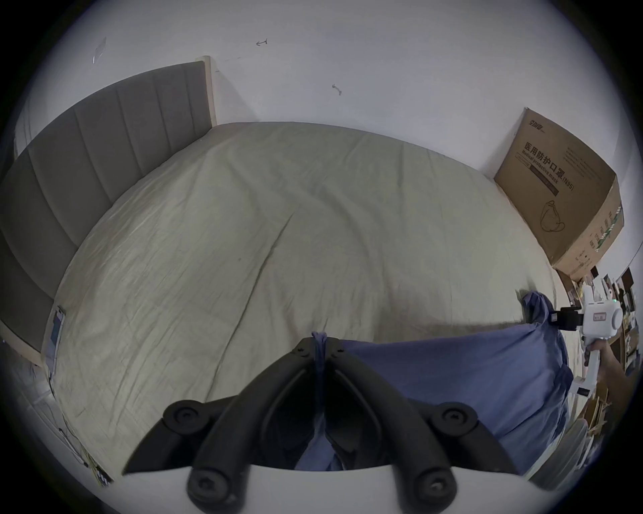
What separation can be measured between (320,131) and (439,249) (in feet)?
1.997

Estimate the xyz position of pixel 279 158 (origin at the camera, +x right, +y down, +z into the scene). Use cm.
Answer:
(-10.7, -25.2, 43.4)

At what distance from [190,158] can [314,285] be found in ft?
1.861

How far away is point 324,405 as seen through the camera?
8.6 cm

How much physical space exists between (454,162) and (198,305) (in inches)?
39.88

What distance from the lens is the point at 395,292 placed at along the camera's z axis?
23.5 centimetres

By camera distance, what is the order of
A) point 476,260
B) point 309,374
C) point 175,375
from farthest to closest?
point 476,260 → point 175,375 → point 309,374

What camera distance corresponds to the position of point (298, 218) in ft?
0.985

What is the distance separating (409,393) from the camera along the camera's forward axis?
0.158 meters

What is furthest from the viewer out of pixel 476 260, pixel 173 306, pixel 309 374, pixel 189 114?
pixel 189 114

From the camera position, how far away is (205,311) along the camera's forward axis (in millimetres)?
195

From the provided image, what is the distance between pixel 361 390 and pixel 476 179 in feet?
3.033

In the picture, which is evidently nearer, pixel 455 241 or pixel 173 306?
pixel 173 306

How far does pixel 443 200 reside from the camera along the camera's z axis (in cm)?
40.1

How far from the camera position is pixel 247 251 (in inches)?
9.95

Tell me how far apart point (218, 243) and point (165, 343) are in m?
0.159

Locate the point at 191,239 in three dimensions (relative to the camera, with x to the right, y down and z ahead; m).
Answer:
(-0.206, -0.029, 0.256)

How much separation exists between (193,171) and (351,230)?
0.426 m

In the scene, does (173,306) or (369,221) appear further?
(369,221)

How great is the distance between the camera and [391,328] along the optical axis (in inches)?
8.11

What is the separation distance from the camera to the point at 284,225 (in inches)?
11.36

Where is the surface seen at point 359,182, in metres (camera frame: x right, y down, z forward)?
(0.083, -0.165, 0.390)

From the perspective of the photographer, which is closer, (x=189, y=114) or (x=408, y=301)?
(x=408, y=301)
